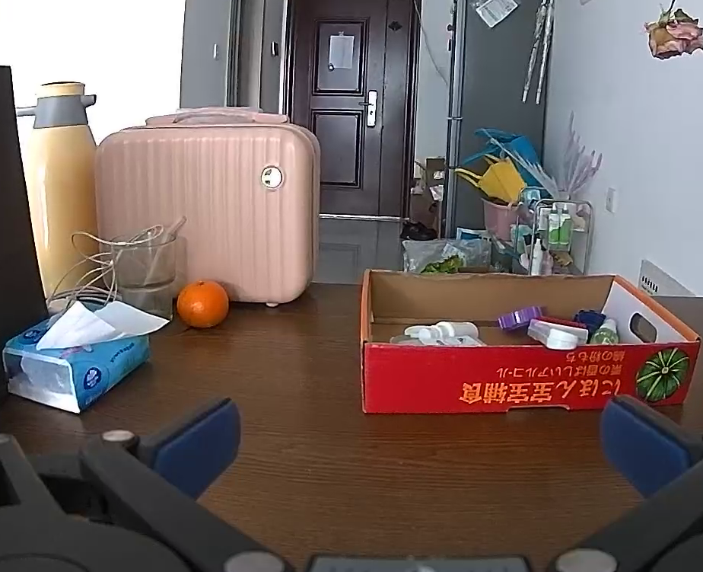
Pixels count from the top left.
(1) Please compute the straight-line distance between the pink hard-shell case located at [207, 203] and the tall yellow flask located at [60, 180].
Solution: approx. 23.9 centimeters
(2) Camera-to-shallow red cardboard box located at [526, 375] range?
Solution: approx. 48.9 centimeters
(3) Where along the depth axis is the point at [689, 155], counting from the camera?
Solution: approx. 135.8 centimeters
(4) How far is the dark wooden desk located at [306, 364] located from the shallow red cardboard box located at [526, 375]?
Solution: approx. 23.7 centimeters
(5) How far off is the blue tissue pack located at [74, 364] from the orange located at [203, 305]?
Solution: approx. 22.2 centimeters
